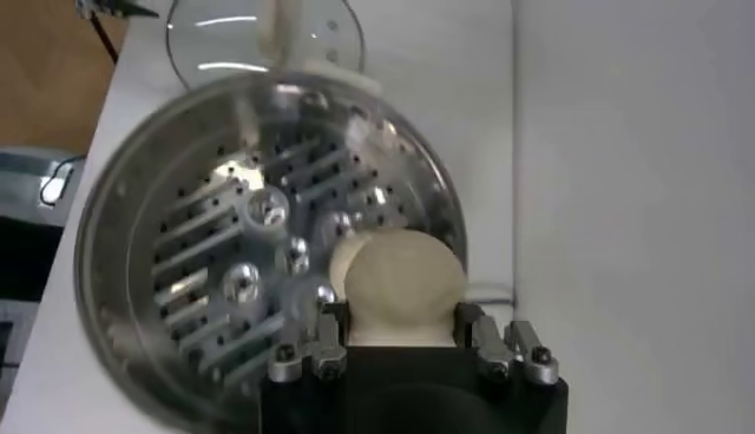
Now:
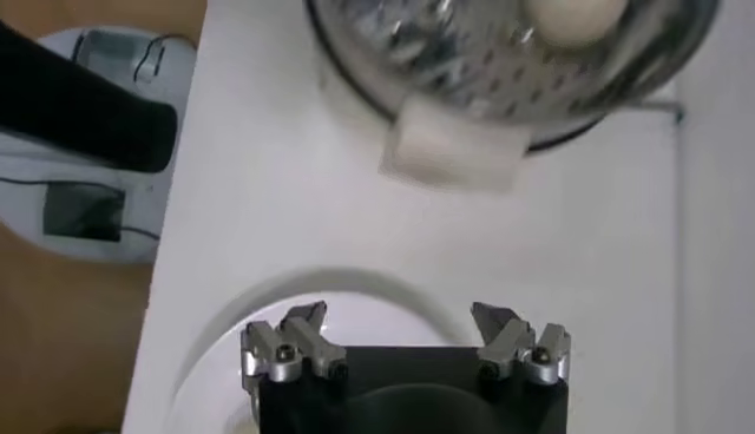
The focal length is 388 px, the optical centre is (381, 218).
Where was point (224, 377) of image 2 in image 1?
out of view
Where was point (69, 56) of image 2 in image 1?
out of view
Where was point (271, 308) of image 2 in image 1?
out of view
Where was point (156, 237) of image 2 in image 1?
hidden
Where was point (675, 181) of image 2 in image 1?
hidden
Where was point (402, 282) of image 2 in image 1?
out of view
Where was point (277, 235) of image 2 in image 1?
out of view
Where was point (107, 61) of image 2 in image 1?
[12, 180]
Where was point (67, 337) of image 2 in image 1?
out of view
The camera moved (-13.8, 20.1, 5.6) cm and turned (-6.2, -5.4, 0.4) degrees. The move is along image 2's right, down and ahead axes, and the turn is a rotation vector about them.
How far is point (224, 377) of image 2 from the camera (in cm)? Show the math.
In image 1: out of view, so can't triangulate
Depth by eye ≈ 37.9 cm
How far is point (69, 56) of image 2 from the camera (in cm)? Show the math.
In image 1: out of view, so can't triangulate
Depth by eye ≈ 91.6 cm
